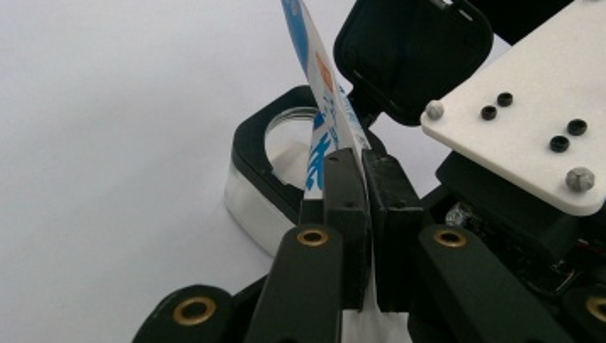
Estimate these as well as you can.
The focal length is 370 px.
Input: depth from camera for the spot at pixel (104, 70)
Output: 11.5 in
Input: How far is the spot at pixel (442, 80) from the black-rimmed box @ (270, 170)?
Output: 4.0 in
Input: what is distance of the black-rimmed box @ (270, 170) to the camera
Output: 7.4 in
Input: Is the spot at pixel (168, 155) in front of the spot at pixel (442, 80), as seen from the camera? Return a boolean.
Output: false
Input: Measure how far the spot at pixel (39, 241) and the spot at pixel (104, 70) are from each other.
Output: 5.5 in
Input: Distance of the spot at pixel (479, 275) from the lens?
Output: 2.4 in
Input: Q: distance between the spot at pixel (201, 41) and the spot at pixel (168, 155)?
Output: 4.9 in
